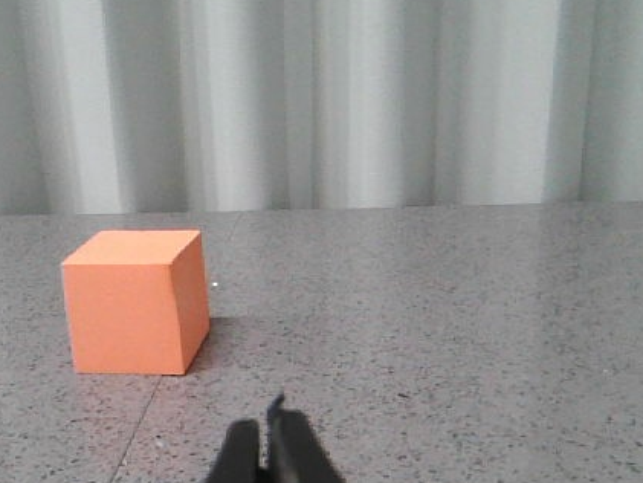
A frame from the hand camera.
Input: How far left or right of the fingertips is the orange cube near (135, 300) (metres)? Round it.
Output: Left: 0.07 m.
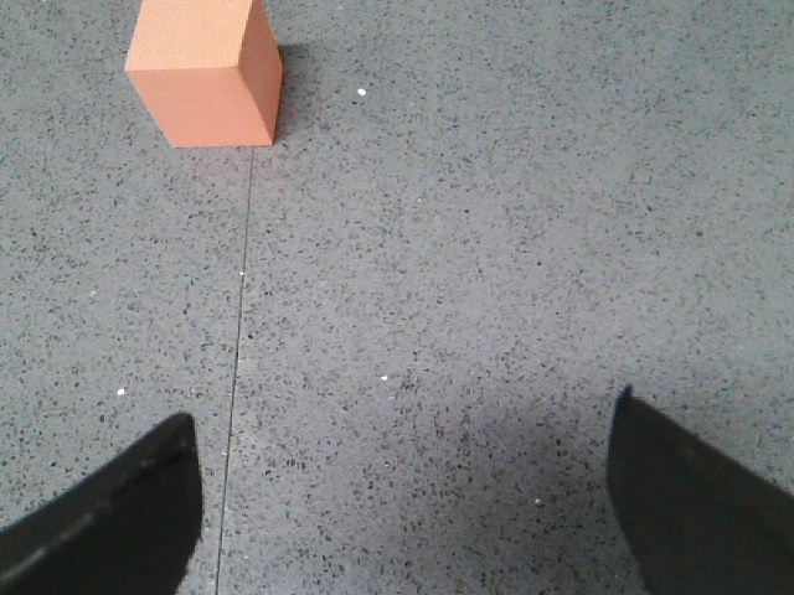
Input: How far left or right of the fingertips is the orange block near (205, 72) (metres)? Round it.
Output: Left: 0.10 m.
